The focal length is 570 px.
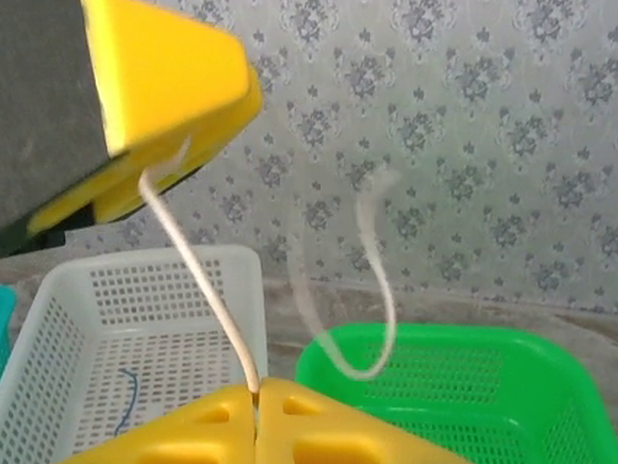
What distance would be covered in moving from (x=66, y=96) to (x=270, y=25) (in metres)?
0.53

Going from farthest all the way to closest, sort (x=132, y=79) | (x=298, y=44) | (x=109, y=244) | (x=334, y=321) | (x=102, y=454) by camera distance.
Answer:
(x=109, y=244) > (x=334, y=321) > (x=298, y=44) > (x=132, y=79) > (x=102, y=454)

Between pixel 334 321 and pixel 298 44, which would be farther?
pixel 334 321

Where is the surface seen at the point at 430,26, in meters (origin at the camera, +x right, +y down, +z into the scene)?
(0.122, -0.207, 0.574)

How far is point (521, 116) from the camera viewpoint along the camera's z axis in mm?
617

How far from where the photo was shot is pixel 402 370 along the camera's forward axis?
0.61 m

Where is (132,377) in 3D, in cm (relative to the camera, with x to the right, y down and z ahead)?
(-20.9, 17.3, 66.5)

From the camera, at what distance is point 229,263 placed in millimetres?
692

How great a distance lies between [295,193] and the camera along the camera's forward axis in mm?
735

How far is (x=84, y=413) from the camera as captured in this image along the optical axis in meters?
0.63

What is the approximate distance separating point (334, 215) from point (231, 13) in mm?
285

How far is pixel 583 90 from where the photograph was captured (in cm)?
58.8

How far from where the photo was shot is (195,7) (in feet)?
1.98

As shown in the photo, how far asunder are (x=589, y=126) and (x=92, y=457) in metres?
0.64

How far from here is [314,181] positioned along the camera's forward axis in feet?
2.36

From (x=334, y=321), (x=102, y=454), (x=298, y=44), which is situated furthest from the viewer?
(x=334, y=321)

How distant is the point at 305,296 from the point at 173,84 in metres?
0.67

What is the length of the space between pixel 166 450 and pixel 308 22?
0.58 metres

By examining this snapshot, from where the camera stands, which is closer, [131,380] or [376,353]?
[376,353]

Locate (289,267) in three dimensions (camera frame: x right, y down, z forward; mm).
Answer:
(-29, 50, 816)

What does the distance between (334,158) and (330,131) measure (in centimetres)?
3.8

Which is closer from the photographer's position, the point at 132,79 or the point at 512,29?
the point at 132,79

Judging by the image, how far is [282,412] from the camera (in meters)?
0.08
